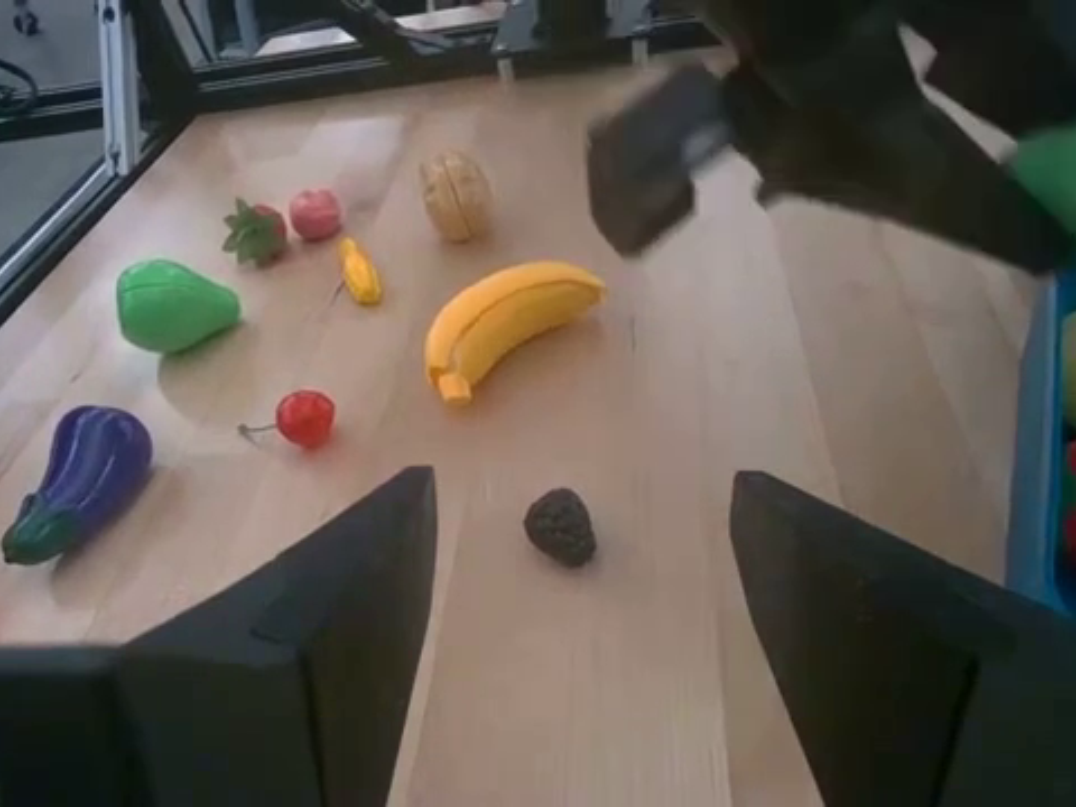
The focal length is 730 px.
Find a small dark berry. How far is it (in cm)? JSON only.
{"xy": [557, 516], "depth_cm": 25.7}
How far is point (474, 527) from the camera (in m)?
0.284
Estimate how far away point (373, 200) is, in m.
0.490
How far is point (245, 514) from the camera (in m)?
0.309
